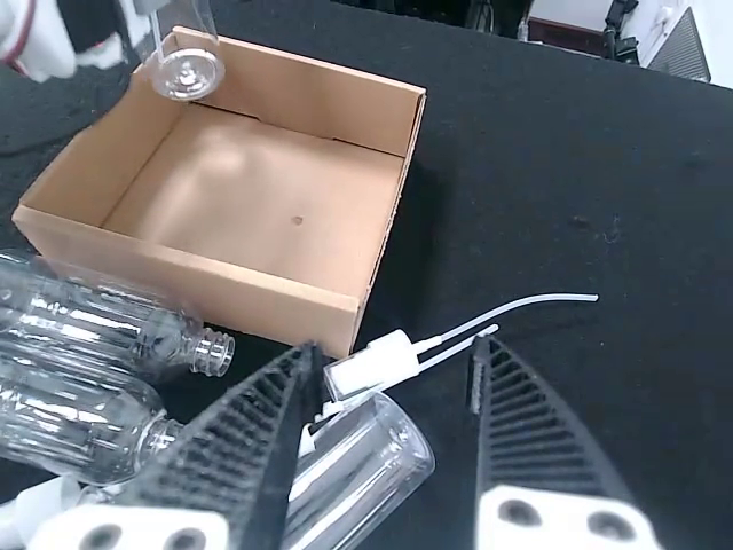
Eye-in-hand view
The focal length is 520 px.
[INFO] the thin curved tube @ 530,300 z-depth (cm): 27.2
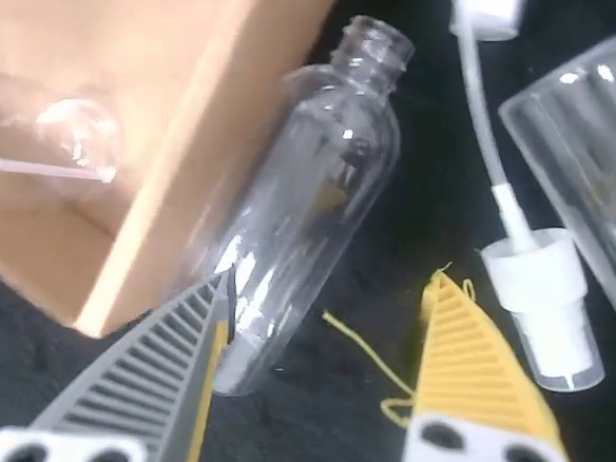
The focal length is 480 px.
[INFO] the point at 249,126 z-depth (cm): 14.8
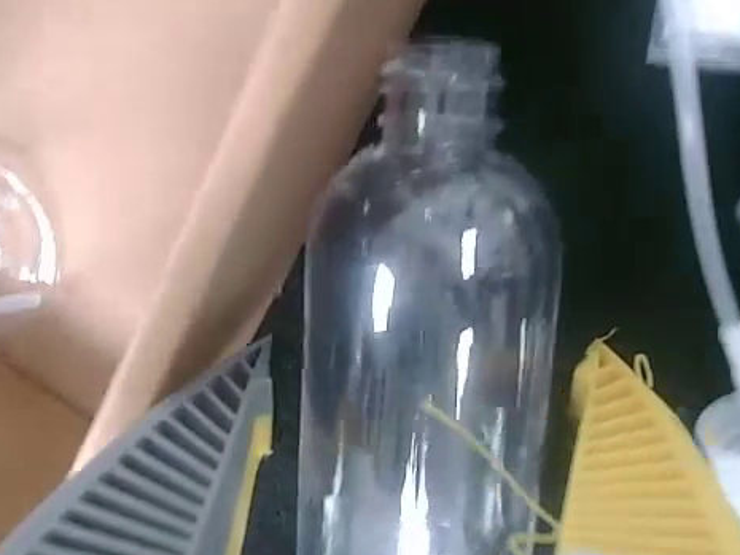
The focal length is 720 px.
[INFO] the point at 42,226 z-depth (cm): 16.8
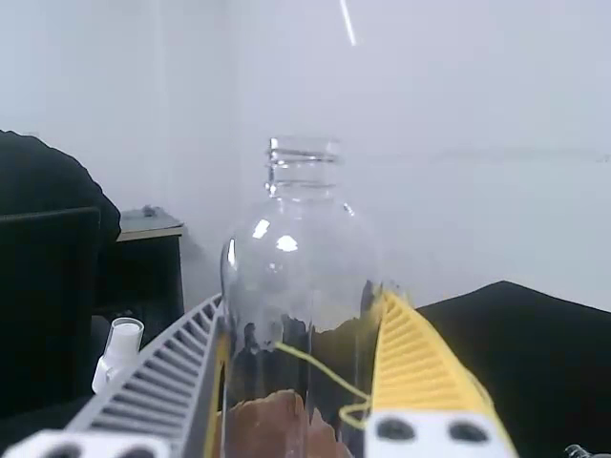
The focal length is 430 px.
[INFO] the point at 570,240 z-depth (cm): 61.4
